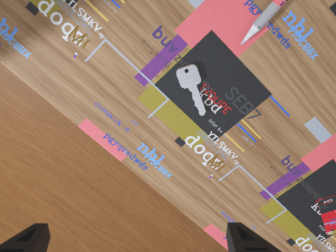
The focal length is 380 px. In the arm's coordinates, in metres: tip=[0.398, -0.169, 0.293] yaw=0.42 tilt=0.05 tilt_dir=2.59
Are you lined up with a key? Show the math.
Key: pixel (191, 83)
Spot straight below the gripper: (162, 45)
Error right in the image ≈ 0.028 m
Error up in the image ≈ -0.036 m
Image right, in the arm's axes = (cos(yaw), sin(yaw)) = (cos(0.42), sin(0.42)) = (0.913, 0.408)
Image up, in the arm's axes = (-sin(yaw), cos(yaw)) = (-0.408, 0.913)
Move = error right × image right + error up × image up = 0.028 × (0.913, 0.408) + (-0.036) × (-0.408, 0.913) = (0.040, -0.021) m
Goal = tip + move = (0.398, -0.169) + (0.040, -0.021) = (0.438, -0.190) m
Distance to move = √(0.040² + (-0.021)²) = 0.045 m
Lined up (within 0.02 m)? 0.045 ≥ 0.02, so no
